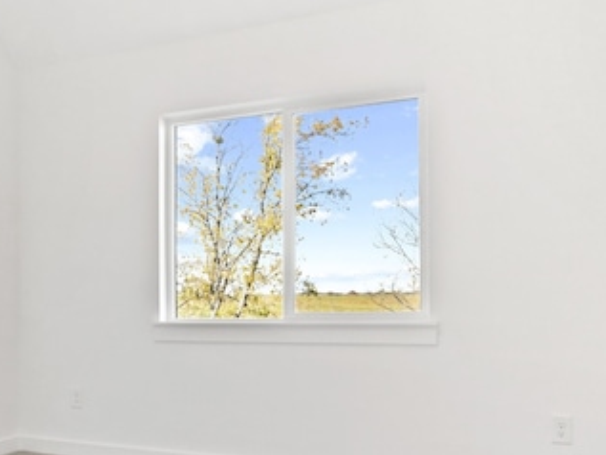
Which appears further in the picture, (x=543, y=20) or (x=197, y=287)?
(x=197, y=287)

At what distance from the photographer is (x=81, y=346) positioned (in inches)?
157

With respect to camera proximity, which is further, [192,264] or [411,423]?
[192,264]

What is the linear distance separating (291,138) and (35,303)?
1.78m

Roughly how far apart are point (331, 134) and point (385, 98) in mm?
321

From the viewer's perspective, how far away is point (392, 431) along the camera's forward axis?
3370mm

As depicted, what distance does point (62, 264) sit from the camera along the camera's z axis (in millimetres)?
4085

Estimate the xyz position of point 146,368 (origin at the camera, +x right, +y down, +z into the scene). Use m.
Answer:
(-0.85, 0.76, 3.84)

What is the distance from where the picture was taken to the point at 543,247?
3243 mm

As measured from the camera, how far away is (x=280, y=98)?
148 inches

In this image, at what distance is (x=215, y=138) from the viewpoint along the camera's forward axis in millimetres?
4008

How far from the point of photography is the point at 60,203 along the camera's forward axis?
13.6 feet

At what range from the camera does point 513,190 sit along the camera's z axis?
331cm

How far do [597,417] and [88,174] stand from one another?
283 centimetres

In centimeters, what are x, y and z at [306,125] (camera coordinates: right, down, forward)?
(1, -51, 379)

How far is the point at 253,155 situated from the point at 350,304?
0.97 meters

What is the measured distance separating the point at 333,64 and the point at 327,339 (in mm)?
1341

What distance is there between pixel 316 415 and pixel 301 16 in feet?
6.46

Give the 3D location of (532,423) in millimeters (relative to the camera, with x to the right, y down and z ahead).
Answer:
(967, 838, 3183)

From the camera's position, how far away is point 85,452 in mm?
3913

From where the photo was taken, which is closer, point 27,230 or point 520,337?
point 520,337
